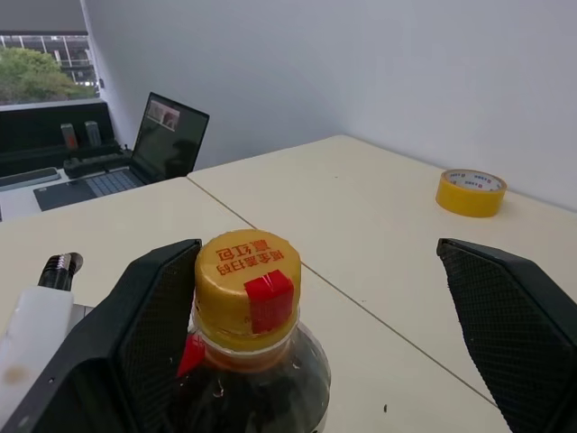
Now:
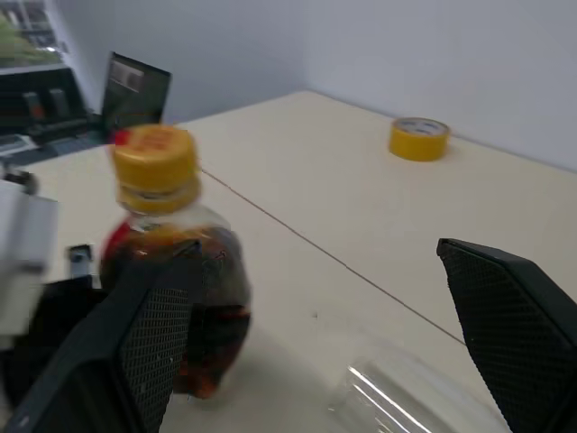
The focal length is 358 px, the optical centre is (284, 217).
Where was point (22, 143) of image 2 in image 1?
[56, 177]
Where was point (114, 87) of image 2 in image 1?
[149, 125]
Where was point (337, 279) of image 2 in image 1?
[405, 359]
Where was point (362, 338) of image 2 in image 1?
out of view
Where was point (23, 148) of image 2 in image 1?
[57, 181]
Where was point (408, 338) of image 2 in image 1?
out of view
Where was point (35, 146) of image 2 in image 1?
[68, 180]
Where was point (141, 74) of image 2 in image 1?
[178, 114]
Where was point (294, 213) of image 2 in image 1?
[346, 274]
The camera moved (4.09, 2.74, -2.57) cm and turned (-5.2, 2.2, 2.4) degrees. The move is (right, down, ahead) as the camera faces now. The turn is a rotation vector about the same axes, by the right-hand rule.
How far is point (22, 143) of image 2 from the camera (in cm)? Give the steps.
Match in image 1: (56, 177)
Lens distortion: small
Corrected for the turn = (56, 177) rotated by (5.2, -2.2, -2.4) degrees = (31, 153)
Disparity in y = 153 - 143 = 10 px
Pixels from centre = 153 - 217 = -64 px
Depth = (focal length * move down - pixels from centre * move ahead) / disparity = (358 * 2.74 - (-64) * (-2.57)) / 10 = (980.92 - 164.48) / 10 = 816.44 / 10 = 81.6 cm
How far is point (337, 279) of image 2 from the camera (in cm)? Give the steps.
Match in image 1: (405, 359)
Lens distortion: small
Corrected for the turn = (405, 359) rotated by (5.2, -2.2, -2.4) degrees = (391, 317)
Disparity in x = 391 - 337 = 54 px
Pixels from centre = 391 - 284 = 107 px
Depth = (focal length * move right - pixels from centre * move ahead) / disparity = (358 * 4.09 - 107 * (-2.57)) / 54 = (1464.22 - (-274.99)) / 54 = 1739.21 / 54 = 32.2 cm
